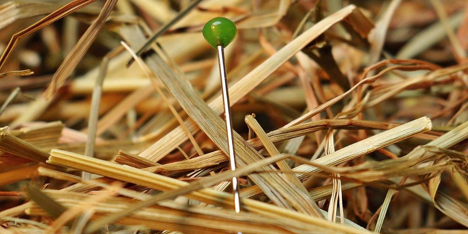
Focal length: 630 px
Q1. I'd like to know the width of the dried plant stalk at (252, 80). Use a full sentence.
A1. The dried plant stalk at (252, 80) is approximately 2 millimeters in width.

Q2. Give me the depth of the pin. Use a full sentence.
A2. Measured from the camera, the pin is 85 millimeters away.

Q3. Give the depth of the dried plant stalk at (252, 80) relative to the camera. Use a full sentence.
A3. Along the camera's viewing axis, the dried plant stalk at (252, 80) is 91 millimeters out.

